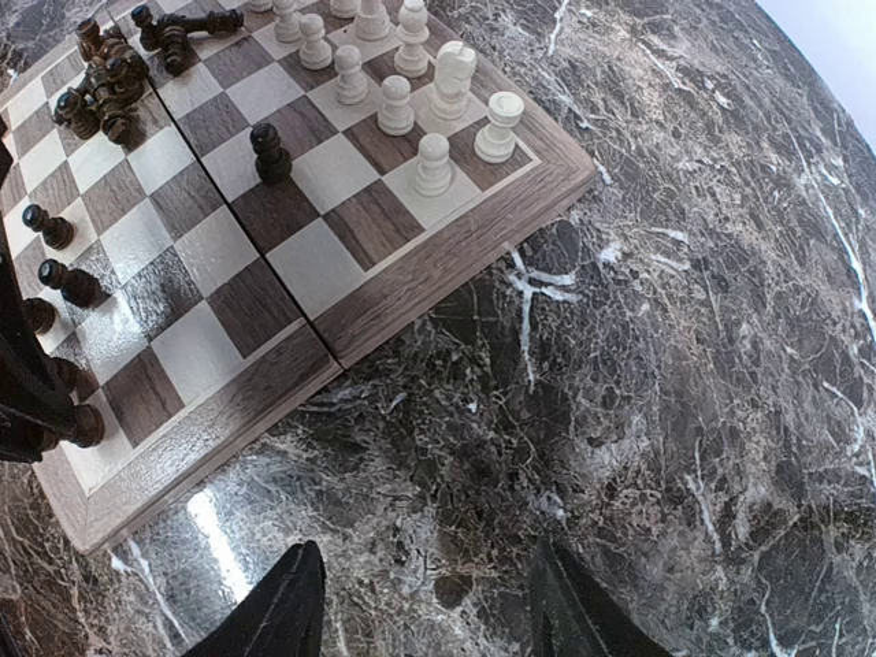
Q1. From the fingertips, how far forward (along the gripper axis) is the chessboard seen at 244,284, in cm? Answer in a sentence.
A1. The approach depth from the fingertips to the chessboard seen at 244,284 is about 10.2 cm.

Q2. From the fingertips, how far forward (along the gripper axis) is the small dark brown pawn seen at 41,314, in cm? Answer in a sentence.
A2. The approach depth from the fingertips to the small dark brown pawn seen at 41,314 is about 8.3 cm.

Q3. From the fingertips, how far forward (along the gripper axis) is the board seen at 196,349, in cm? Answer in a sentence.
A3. The approach depth from the fingertips to the board seen at 196,349 is about 8.5 cm.

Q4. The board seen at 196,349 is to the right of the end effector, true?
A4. No.

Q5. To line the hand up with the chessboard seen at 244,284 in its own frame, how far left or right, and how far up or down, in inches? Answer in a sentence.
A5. Aligning the claw with the chessboard seen at 244,284 in the gripper's own frame takes 2.8 in to the left and 1.1 in up.

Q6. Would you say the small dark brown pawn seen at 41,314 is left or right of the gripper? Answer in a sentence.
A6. The small dark brown pawn seen at 41,314 lies to the gripper's left.

